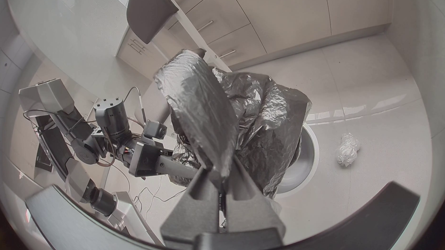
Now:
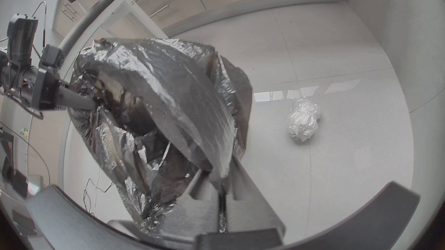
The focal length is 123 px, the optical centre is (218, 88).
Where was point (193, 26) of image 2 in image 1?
[253, 64]
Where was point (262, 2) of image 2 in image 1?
[314, 43]
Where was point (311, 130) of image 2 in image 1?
[352, 158]
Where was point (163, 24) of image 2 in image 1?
[229, 63]
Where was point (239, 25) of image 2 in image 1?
[295, 65]
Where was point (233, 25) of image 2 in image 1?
[290, 65]
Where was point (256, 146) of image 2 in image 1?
[312, 170]
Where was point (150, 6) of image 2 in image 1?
[219, 49]
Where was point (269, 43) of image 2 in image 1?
[323, 84]
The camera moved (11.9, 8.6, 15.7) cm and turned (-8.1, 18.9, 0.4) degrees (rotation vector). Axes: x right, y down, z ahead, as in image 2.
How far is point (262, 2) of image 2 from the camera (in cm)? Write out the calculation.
Same point in image 1: (314, 43)
Lens distortion: too large to triangulate
Depth by eye ≈ 53.9 cm
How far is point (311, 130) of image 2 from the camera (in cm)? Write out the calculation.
Same point in image 1: (352, 158)
Lens distortion: too large to triangulate
Depth by eye ≈ 24.5 cm
